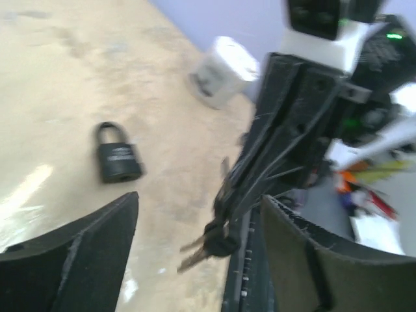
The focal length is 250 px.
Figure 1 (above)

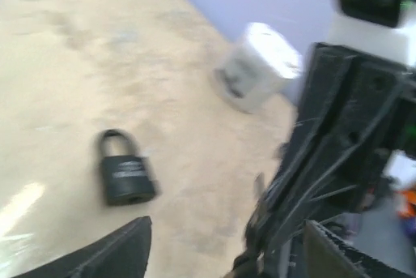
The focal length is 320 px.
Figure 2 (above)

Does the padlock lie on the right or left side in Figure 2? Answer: Left.
